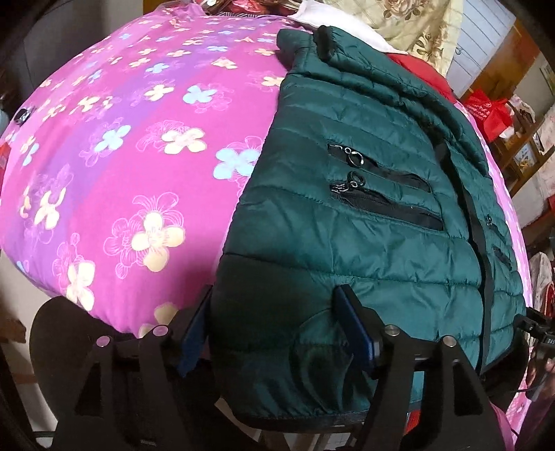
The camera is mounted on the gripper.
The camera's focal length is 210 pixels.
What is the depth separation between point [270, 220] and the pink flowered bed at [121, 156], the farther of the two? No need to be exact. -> 4 centimetres
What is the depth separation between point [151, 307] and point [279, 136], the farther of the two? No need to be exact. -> 2 centimetres
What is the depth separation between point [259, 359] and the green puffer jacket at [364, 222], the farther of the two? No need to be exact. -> 4 centimetres
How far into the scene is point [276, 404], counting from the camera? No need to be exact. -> 8 centimetres
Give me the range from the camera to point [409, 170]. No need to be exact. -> 17 centimetres
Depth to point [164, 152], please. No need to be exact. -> 15 centimetres
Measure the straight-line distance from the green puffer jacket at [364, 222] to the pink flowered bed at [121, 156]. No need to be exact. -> 20 centimetres
